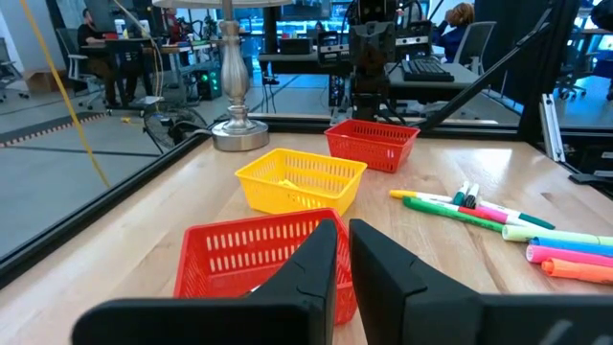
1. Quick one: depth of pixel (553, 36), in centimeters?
60.8 centimeters.
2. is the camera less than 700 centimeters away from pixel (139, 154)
Yes.
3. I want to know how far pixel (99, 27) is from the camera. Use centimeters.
349.4 centimeters.
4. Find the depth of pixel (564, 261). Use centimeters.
32.0 centimeters.
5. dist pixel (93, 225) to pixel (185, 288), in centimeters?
25.7 centimeters.
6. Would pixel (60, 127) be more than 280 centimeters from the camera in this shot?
Yes.
